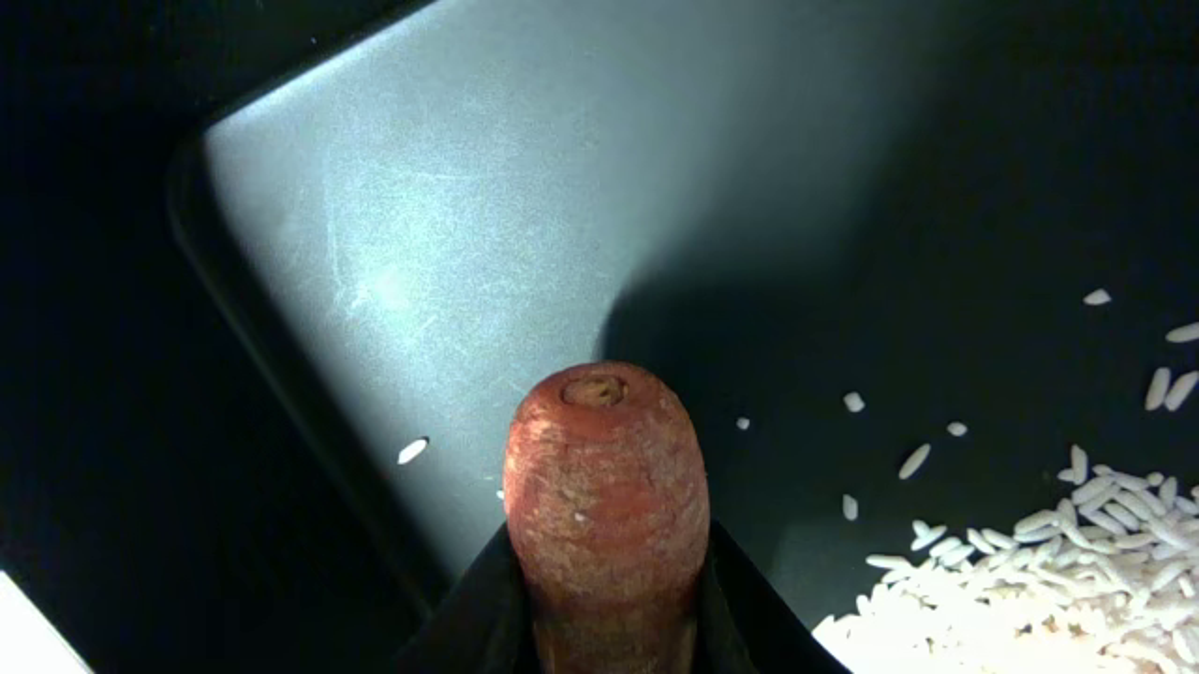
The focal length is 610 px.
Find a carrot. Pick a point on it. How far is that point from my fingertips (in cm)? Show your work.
Where the fingertips would meet: at (597, 553), depth ~ 9.5 cm
Carrot: at (606, 483), depth ~ 6.8 cm
Ahead = object depth - fingertip depth = 6.8 - 9.5 = -2.7 cm
Right of the fingertips ~ 0.1 cm
Down from the fingertips ~ -1.7 cm
Total distance = sqrt(ahead**2 + right**2 + down**2) = sqrt((-2.7)**2 + 0.1**2 + (-1.7)**2) = 3.2 cm
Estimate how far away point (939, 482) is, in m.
0.100
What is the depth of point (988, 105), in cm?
8.1
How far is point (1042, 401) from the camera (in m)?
0.093
